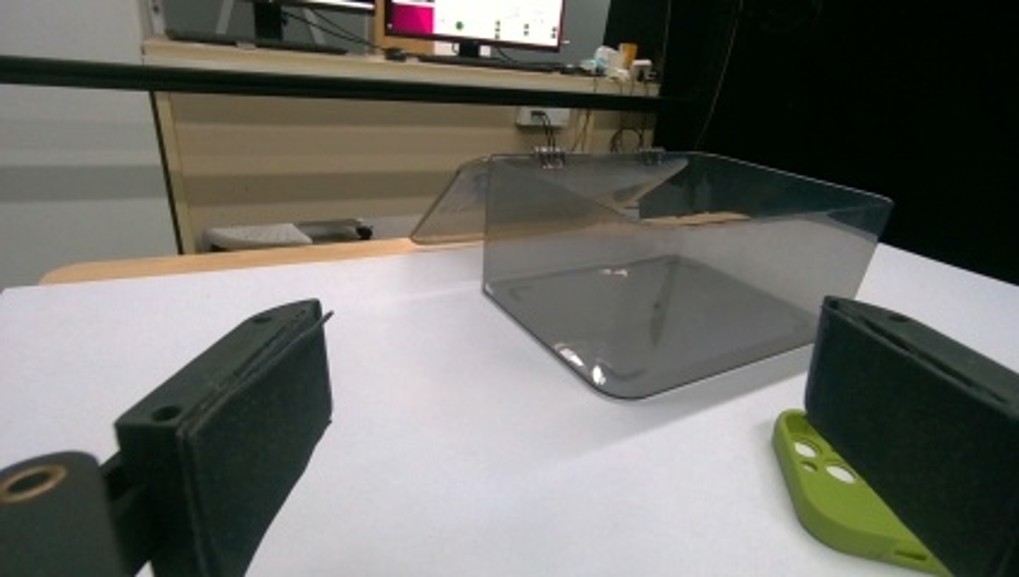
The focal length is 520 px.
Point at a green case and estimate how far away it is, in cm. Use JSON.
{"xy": [847, 518], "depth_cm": 20.1}
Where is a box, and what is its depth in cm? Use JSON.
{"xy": [669, 258], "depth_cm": 24.3}
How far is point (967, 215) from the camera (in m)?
1.120
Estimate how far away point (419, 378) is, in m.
0.280
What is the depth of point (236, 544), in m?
0.066
